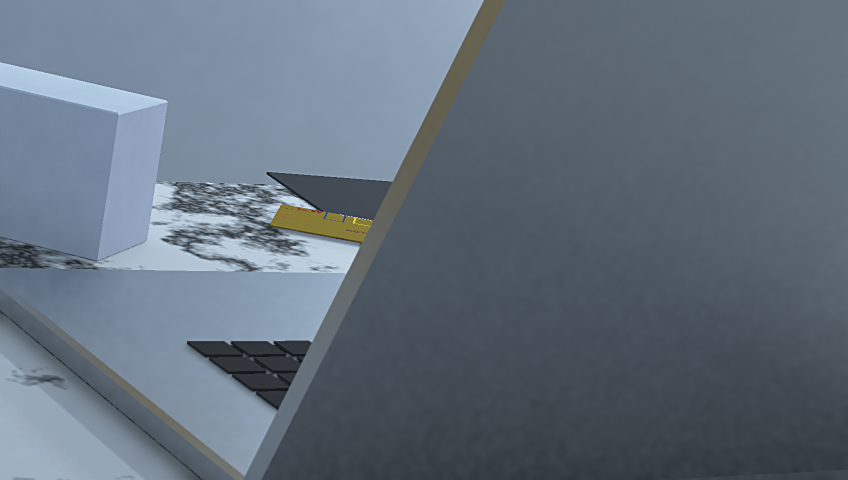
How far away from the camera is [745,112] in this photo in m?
0.632

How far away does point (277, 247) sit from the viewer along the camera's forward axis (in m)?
1.036

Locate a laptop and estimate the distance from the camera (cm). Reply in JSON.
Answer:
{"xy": [532, 274], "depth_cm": 64.5}

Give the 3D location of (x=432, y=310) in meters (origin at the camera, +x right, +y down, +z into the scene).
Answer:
(0.003, 0.021, 0.637)

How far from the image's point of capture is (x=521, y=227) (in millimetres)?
627

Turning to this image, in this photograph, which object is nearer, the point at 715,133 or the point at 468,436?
the point at 715,133

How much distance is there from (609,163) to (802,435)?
0.664 ft

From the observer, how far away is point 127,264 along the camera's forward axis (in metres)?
0.955

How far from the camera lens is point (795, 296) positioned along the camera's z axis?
2.339 ft

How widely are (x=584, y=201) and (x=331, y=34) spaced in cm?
92.9

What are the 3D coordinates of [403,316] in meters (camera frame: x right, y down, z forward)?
(-0.006, 0.023, 0.633)

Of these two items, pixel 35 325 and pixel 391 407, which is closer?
pixel 391 407

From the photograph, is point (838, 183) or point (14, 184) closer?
point (838, 183)

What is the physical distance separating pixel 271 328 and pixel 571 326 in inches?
8.06

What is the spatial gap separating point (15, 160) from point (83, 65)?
19.23 inches

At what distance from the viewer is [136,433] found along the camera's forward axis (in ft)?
2.413

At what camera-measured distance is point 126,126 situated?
0.946m

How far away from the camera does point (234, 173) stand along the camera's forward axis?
5.009 feet
